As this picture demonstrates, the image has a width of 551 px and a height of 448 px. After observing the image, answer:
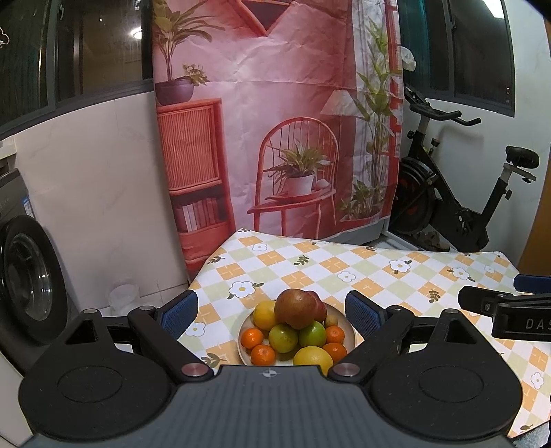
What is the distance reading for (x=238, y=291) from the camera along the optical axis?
53.0 cm

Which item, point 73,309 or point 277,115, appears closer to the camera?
point 277,115

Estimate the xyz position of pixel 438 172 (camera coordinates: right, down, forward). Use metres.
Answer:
(0.958, -0.345, 1.216)

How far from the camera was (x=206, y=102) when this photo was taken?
2.406 ft

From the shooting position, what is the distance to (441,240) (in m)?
1.435

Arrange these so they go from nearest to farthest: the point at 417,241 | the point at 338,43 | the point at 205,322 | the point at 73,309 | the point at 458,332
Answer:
the point at 458,332
the point at 205,322
the point at 338,43
the point at 73,309
the point at 417,241

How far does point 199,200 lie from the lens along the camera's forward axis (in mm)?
864

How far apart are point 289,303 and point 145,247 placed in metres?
0.996

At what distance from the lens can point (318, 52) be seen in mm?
837

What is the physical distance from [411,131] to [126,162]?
1525 millimetres

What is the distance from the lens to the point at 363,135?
1136 mm

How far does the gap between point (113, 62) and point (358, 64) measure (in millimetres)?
1176

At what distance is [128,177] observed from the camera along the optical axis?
976 millimetres

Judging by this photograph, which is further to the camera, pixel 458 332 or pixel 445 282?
pixel 445 282

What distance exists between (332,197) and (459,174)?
94.7 centimetres

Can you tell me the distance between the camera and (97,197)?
0.936 metres

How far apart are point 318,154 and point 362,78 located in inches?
17.76

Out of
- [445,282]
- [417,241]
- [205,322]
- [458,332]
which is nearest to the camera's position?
[458,332]

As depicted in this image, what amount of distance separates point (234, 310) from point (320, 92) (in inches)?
34.91

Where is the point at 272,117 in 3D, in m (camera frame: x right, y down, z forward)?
(0.008, -0.422, 0.878)

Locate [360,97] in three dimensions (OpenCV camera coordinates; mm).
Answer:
(419, -630, 1026)

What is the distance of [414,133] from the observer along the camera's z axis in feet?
4.177

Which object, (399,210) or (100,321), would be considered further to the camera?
(399,210)
